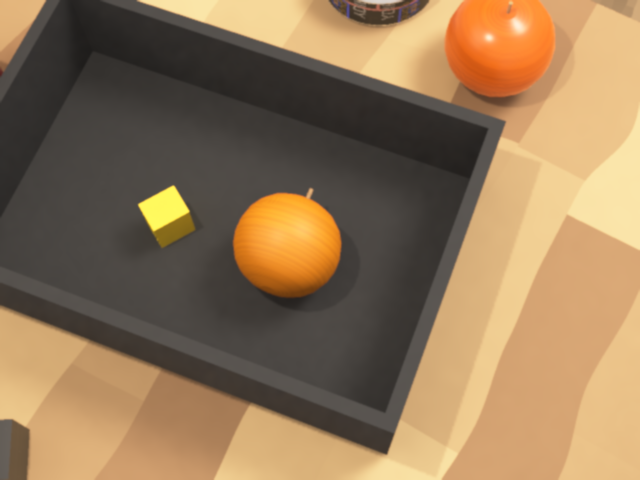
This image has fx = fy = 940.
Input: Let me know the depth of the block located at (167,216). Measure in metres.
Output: 0.589 m
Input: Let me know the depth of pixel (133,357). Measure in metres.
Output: 0.590 m
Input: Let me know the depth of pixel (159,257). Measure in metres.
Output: 0.611 m
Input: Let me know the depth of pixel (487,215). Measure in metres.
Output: 0.623 m
